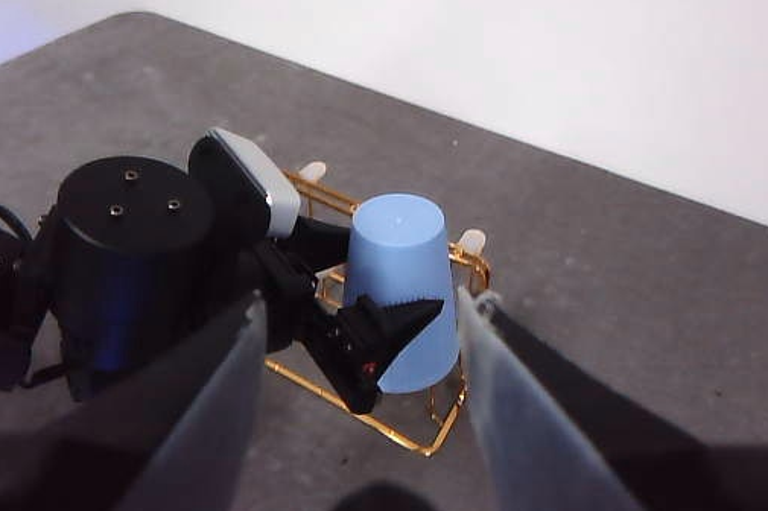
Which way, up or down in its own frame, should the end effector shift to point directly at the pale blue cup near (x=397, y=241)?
Down.
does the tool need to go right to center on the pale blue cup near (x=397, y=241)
yep
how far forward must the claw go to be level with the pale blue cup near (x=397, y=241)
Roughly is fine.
Approx. 21 centimeters.
